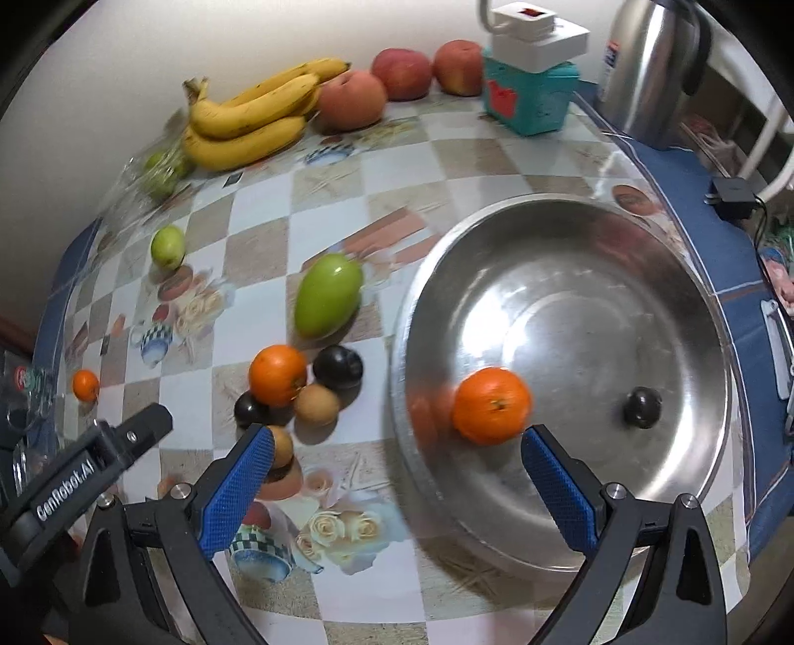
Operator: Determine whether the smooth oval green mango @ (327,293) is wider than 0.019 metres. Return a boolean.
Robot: true
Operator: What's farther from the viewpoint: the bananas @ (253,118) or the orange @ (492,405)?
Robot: the bananas
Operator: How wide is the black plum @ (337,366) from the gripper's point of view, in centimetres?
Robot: 3.0 centimetres
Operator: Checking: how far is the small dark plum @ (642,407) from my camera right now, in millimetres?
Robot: 132 millimetres
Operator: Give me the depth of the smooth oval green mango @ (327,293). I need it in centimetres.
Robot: 16.8 centimetres
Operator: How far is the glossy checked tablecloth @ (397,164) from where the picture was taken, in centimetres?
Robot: 23.6 centimetres
